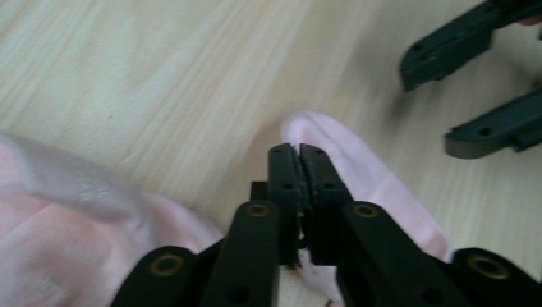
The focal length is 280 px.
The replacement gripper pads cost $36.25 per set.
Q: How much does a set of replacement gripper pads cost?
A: A set of replacement gripper pads costs $36.25.
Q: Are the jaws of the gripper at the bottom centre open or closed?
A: Closed
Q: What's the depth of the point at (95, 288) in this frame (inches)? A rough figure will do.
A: About 4 in.
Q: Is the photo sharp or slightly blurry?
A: Slightly blurry
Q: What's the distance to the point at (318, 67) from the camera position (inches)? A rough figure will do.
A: About 6 in.
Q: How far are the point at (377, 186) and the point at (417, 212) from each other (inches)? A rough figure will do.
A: About 1 in.
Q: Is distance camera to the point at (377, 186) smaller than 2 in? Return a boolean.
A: False
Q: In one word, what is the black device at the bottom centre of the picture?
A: Gripper
